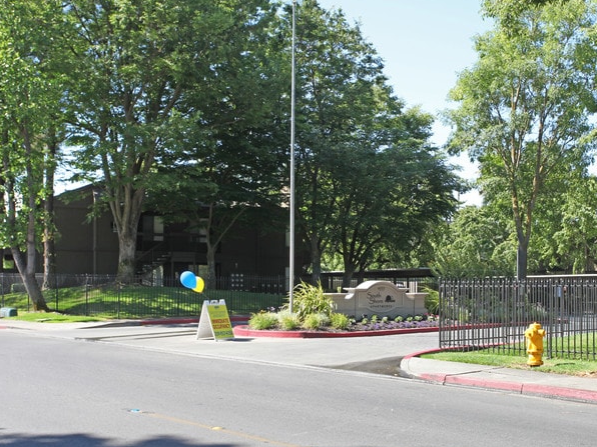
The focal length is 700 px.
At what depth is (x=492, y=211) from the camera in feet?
153

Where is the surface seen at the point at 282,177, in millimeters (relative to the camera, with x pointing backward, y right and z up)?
(-41951, -933, 2772)

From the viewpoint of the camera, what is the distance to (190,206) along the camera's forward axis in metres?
40.5

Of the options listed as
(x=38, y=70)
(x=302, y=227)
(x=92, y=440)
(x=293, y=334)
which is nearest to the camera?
(x=92, y=440)

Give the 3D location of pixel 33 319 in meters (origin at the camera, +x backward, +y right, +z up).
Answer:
(-28.87, -10.91, -3.96)

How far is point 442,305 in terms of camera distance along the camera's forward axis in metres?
16.7

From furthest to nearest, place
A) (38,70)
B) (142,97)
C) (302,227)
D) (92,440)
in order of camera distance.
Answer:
1. (302,227)
2. (142,97)
3. (38,70)
4. (92,440)

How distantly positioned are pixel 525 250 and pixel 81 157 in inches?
927

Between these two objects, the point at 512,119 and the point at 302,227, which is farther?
the point at 302,227

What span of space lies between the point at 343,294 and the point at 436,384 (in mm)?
12190

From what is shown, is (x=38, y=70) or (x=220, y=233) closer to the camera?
(x=38, y=70)

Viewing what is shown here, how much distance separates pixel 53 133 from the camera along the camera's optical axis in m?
34.5

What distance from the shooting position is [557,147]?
35.7 meters

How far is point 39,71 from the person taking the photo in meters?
29.6

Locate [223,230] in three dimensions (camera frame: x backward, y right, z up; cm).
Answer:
(-4394, -470, -44)

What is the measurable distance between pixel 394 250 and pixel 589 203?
2090 cm

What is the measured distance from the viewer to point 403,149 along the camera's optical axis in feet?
136

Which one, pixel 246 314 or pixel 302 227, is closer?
pixel 246 314

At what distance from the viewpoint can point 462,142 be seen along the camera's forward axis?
35.9 m

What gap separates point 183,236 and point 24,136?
760 inches

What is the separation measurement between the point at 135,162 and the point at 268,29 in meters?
10.9

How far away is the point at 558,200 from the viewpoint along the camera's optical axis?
49357mm

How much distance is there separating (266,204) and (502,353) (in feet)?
89.0
